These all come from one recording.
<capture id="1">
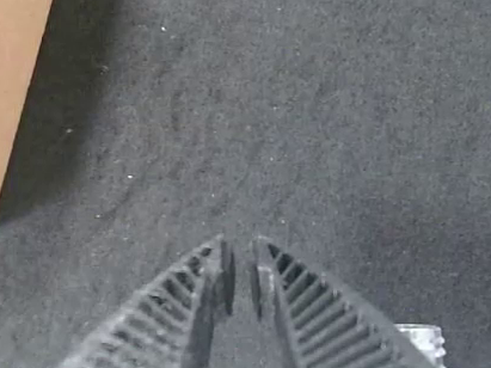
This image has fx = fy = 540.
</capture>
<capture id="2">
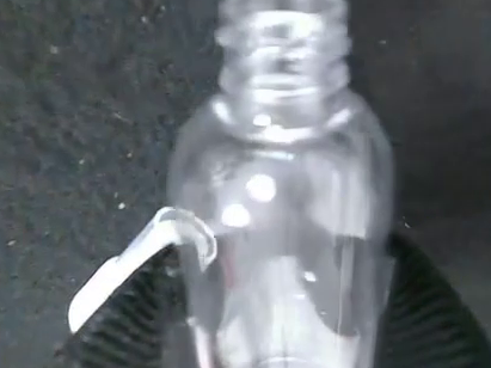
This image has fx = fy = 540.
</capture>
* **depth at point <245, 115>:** 11.7 cm
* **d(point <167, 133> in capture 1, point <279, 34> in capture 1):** 5.3 cm
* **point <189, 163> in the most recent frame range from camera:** 12.8 cm
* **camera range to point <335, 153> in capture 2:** 11.8 cm
